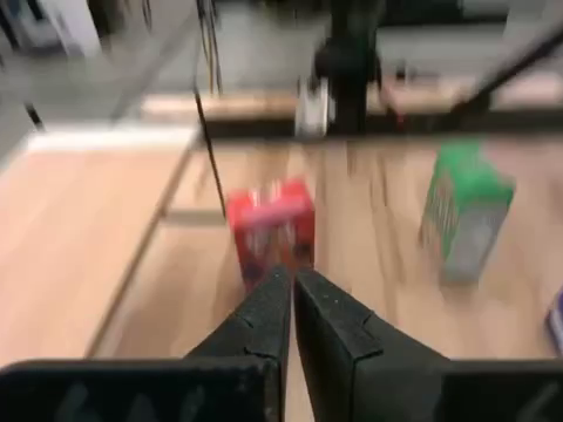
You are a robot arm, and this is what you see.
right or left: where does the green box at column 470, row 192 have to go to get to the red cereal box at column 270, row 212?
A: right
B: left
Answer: B: left
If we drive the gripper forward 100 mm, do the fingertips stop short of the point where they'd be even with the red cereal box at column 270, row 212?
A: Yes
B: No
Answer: A: Yes
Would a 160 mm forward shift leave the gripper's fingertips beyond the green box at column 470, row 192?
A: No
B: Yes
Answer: A: No
